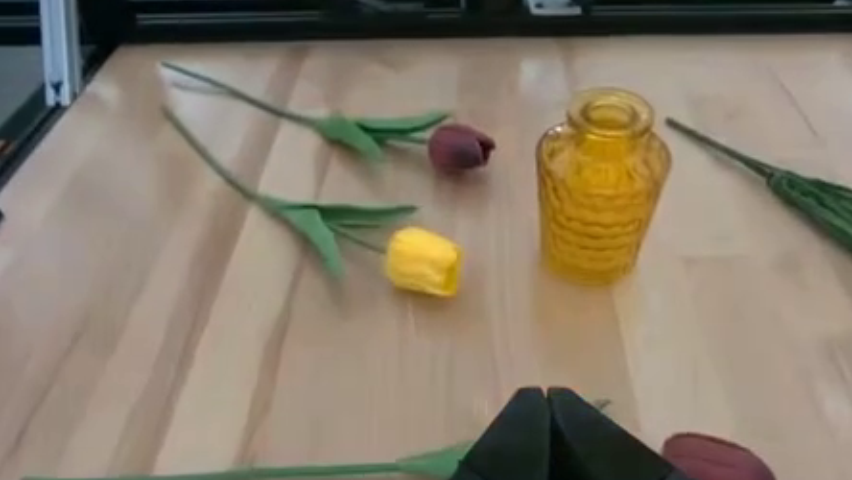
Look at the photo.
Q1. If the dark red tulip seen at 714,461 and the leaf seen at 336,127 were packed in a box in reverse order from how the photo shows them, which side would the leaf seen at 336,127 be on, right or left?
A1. right

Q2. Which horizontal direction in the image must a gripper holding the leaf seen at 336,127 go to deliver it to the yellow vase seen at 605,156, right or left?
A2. right

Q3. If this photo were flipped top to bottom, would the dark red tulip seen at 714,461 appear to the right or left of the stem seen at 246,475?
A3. right

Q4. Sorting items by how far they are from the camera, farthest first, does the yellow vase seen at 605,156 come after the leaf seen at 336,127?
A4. yes

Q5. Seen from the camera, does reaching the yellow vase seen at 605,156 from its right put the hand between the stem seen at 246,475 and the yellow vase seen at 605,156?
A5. no

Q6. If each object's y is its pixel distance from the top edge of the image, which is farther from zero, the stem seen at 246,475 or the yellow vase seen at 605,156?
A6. the stem

